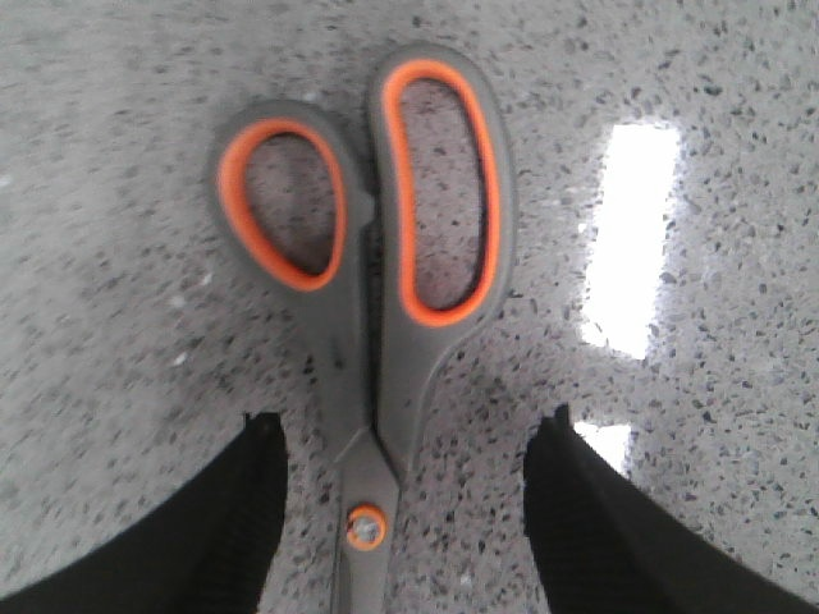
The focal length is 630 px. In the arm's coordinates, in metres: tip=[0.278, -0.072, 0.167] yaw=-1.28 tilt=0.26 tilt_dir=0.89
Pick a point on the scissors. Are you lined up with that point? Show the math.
Scissors: pixel (384, 320)
Going straight down, the gripper lands at: (430, 390)
Gap right in the image: about -0.013 m
Gap up in the image: about 0.017 m
Image right, in the arm's axes = (cos(yaw), sin(yaw)) = (cos(-1.28), sin(-1.28)) = (0.287, -0.958)
Image up, in the arm's axes = (-sin(yaw), cos(yaw)) = (0.958, 0.287)
Move = gap right * image right + gap up * image up = -0.013 * (0.287, -0.958) + 0.017 * (0.958, 0.287) = (0.013, 0.017) m
Goal = tip + move = (0.278, -0.072) + (0.013, 0.017) = (0.291, -0.055) m
Distance to move = sqrt(0.013^2 + 0.017^2) = 0.021 m
Lined up (within 0.02 m)? 0.021 >= 0.02, so no
